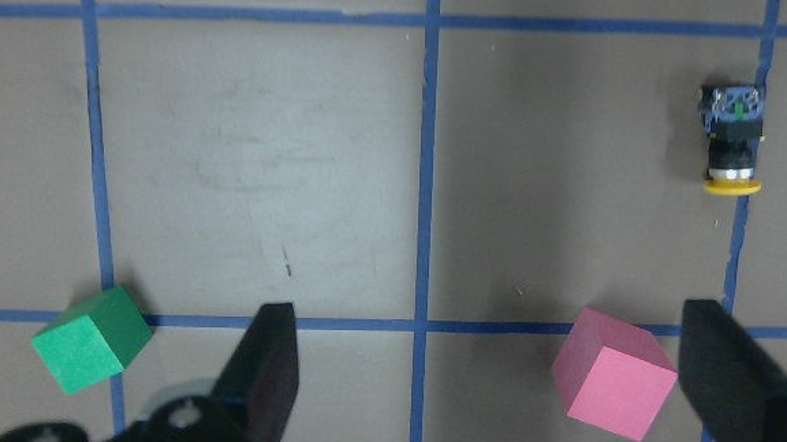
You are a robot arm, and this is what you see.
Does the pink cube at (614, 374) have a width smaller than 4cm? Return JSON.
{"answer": false}
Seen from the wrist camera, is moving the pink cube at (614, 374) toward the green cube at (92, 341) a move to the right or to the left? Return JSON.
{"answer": "left"}
